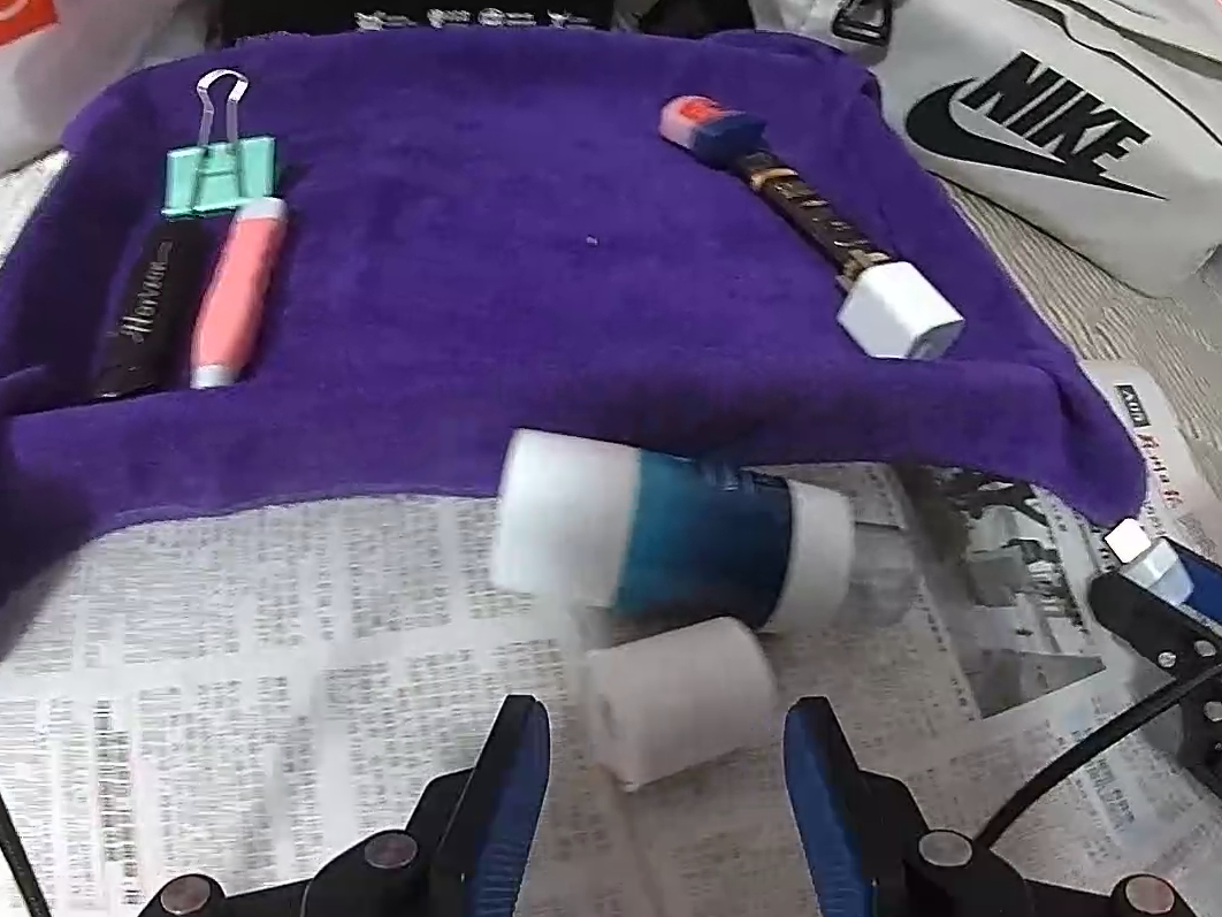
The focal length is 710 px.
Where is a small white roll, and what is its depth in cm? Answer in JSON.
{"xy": [693, 694], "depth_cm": 13.4}
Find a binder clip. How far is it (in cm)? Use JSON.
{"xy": [207, 180], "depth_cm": 18.9}
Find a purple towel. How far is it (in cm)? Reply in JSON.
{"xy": [502, 253], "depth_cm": 21.2}
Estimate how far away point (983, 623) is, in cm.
19.0
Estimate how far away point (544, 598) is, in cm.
16.5
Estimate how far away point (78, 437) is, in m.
0.12
